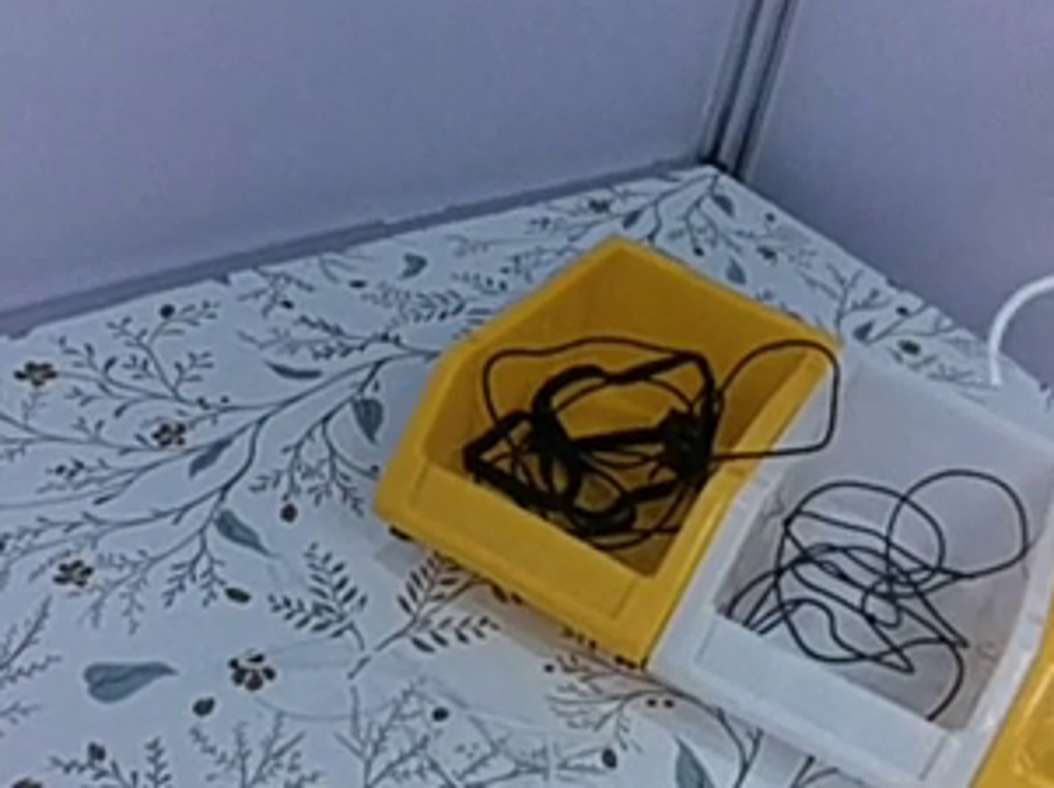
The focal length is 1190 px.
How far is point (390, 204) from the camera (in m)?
0.701
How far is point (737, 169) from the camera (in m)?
0.898
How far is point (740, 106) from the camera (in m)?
0.870
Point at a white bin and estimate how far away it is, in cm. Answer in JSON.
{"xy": [975, 453], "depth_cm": 50.2}
